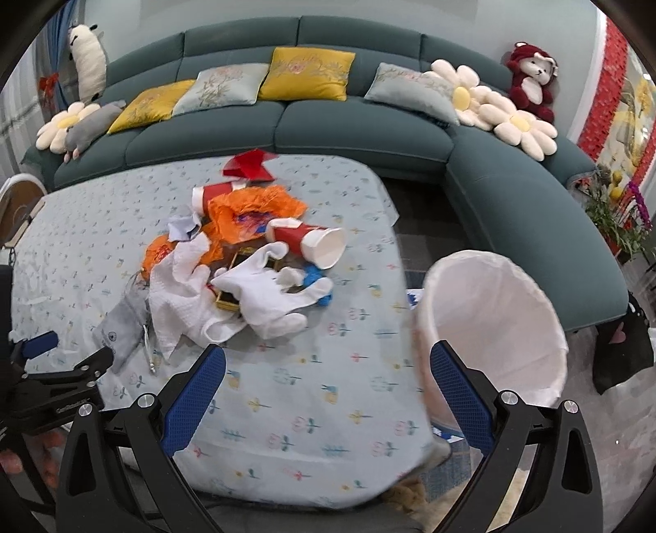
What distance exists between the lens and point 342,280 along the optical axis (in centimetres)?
31.1

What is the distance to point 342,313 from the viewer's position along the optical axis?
0.930ft

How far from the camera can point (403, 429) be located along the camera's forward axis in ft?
0.678

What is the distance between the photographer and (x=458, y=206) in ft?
2.711

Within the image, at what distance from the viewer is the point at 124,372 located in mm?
206

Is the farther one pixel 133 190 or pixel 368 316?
pixel 133 190

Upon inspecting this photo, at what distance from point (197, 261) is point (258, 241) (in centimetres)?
10.4

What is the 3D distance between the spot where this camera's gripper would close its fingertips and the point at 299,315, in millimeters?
115

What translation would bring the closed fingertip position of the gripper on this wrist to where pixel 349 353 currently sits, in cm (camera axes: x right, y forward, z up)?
(2.0, 12.6, -4.3)

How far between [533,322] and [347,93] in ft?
4.201

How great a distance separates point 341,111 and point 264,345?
0.935 meters

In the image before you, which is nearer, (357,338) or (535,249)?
(357,338)

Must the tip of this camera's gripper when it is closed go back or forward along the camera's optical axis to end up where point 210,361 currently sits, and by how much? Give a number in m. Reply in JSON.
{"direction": "back", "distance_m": 0.035}

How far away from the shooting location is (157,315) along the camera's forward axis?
22.3 centimetres

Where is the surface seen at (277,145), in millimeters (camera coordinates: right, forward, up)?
(-189, 827, 473)

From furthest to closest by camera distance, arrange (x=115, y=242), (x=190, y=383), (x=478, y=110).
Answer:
1. (x=478, y=110)
2. (x=115, y=242)
3. (x=190, y=383)

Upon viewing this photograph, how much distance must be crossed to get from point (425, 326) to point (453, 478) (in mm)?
613

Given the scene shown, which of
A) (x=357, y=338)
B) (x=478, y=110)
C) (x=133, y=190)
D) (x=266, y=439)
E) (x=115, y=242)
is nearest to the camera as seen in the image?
(x=266, y=439)

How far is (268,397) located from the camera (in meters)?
0.219

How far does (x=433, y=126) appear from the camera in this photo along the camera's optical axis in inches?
34.15

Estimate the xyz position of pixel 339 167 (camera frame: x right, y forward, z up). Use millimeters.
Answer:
(20, 488, 222)

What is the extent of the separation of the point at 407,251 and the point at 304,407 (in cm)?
84.8

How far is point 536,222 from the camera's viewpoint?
1.733ft

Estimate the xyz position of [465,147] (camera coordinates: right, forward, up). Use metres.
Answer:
(0.535, 0.806, 0.504)

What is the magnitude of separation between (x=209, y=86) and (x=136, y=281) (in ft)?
3.459

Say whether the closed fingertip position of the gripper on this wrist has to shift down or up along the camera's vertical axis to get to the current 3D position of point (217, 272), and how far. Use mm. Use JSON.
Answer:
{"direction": "up", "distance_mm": 40}

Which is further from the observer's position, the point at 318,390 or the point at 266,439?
the point at 318,390
